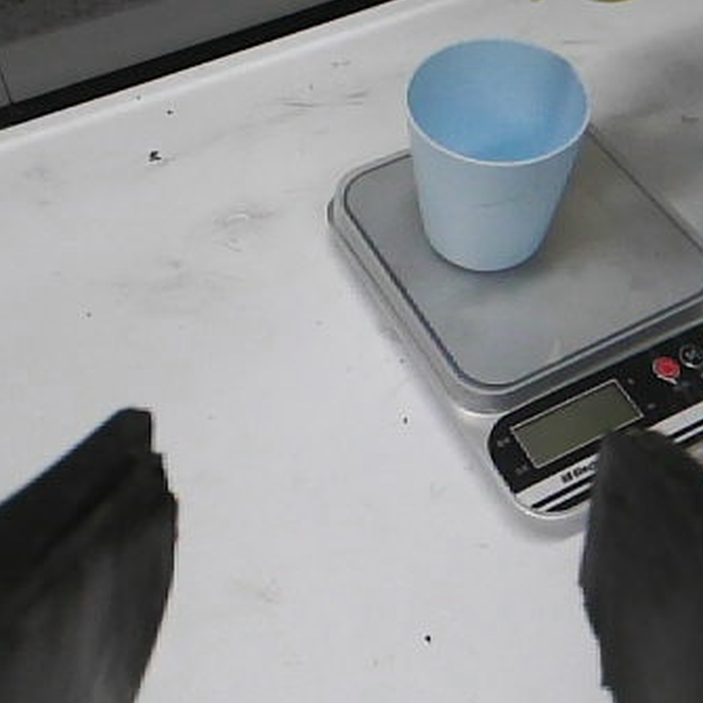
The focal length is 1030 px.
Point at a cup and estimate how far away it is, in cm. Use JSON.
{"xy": [496, 108], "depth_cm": 45.3}
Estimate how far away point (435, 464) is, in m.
0.444
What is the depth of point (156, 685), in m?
0.385
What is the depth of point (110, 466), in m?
0.101
